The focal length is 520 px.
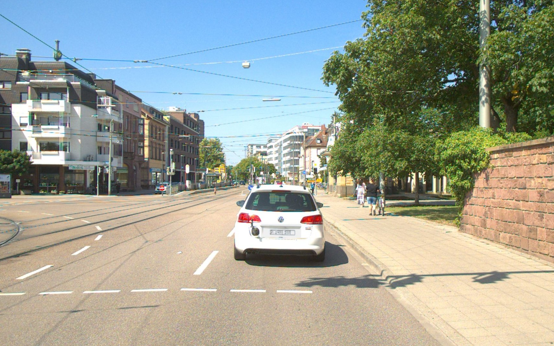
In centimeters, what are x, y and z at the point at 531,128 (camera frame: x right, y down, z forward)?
(682, -114, 1377)

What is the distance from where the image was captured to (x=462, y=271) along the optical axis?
8343 mm

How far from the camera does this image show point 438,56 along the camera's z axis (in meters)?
16.4

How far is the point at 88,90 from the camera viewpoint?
63994 mm

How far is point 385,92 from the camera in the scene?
66.0ft

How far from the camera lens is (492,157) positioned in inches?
457

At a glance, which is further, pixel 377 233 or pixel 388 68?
pixel 388 68

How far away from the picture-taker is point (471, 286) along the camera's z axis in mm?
7280

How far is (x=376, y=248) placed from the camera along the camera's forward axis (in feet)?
35.9

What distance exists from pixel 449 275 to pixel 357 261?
2.21 m

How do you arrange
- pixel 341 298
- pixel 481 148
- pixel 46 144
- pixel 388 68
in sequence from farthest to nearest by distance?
pixel 46 144
pixel 388 68
pixel 481 148
pixel 341 298

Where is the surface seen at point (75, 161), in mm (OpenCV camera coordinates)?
(-23086, -1270, 60266)

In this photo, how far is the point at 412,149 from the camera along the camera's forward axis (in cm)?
2895

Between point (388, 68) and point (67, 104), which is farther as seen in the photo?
point (67, 104)

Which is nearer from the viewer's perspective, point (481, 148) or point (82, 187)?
point (481, 148)

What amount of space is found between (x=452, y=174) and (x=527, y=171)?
10.7 feet

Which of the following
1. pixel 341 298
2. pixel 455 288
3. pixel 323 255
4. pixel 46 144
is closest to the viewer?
pixel 341 298

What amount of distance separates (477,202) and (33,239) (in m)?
11.7

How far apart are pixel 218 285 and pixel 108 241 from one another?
6.94m

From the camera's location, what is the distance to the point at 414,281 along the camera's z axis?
25.8 ft

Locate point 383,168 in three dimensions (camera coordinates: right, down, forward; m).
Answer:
(6.17, -0.23, 29.97)

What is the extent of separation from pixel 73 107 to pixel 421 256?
59079mm

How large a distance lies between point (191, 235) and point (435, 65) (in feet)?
34.4
